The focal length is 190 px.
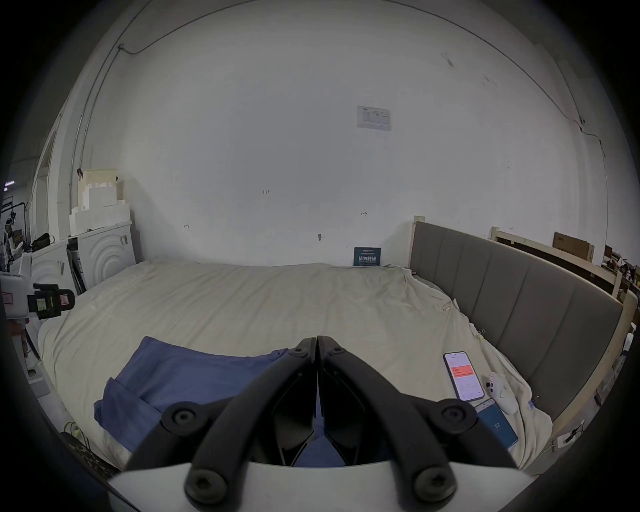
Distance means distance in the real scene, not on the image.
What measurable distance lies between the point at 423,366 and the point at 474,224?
51.06 inches

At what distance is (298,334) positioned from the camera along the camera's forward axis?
54.0 centimetres

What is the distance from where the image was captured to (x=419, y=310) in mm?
630

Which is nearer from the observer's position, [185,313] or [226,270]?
[185,313]

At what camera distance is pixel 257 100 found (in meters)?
0.919

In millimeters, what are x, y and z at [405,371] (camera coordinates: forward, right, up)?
(381, 210, -284)

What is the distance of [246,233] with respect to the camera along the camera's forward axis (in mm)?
1167

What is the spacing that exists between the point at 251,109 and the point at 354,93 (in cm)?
67.3

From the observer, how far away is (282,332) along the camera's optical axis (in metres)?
0.545

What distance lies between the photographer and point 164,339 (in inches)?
16.73

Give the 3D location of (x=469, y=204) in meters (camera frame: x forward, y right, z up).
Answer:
(1.090, 1.108, 0.390)

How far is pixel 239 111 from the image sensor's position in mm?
937

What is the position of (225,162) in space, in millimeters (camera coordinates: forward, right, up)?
(1038, -613, 610)

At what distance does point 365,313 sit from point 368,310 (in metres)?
0.022

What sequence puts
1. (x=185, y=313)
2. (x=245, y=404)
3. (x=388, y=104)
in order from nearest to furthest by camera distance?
(x=245, y=404) < (x=185, y=313) < (x=388, y=104)

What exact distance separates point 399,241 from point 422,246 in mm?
249

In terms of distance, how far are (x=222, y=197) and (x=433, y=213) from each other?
55.78 inches

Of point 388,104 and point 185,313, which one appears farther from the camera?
point 388,104

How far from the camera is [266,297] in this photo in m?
0.755

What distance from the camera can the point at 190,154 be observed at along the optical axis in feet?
3.303

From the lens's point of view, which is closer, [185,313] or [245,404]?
[245,404]

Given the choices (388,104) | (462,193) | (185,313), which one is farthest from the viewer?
(462,193)

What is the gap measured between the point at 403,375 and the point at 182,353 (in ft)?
1.929
